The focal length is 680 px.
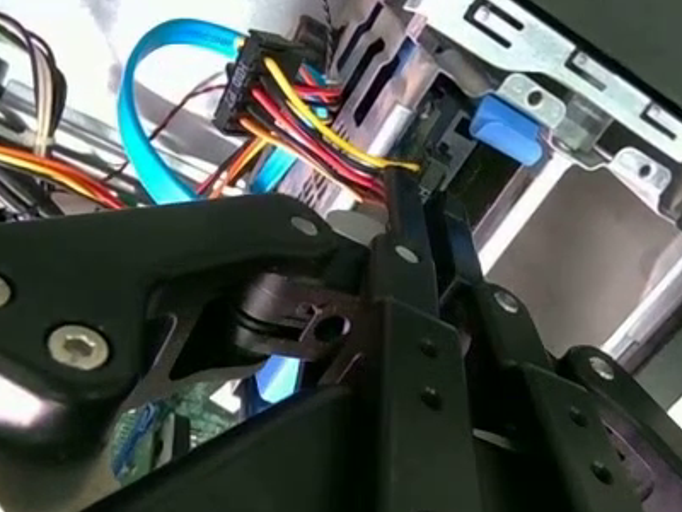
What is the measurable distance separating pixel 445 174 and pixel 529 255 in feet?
0.386

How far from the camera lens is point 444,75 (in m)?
0.158

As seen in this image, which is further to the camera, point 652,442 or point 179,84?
point 179,84

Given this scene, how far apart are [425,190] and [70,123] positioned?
8.00 inches

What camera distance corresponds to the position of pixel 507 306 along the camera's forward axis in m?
0.128

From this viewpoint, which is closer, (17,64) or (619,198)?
(619,198)

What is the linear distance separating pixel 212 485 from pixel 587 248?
187 millimetres

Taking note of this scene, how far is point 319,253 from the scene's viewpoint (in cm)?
11.1

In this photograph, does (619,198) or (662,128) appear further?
(619,198)

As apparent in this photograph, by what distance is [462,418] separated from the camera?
0.269 ft

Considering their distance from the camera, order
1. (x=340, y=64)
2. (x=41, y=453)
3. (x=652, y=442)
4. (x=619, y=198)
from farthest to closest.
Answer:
(x=340, y=64) → (x=619, y=198) → (x=652, y=442) → (x=41, y=453)

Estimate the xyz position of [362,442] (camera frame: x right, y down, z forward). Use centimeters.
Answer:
(0.3, 2.2, 7.8)

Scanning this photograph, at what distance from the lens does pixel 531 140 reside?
0.148 metres

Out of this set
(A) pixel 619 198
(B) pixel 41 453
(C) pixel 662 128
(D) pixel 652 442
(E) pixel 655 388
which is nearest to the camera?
(B) pixel 41 453

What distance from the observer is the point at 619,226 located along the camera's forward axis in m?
0.212

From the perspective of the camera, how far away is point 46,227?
0.084 m

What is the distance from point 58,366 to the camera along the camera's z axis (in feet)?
0.221

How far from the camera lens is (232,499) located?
0.068 metres

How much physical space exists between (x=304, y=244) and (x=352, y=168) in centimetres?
5.7

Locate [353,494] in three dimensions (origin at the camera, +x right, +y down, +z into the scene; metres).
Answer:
(0.001, 0.026, 0.073)

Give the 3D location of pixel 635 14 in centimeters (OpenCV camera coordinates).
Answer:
(5.6, -4.6, 12.6)

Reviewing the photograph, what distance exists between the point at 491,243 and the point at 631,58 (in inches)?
2.28

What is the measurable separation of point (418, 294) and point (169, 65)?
21.9 cm
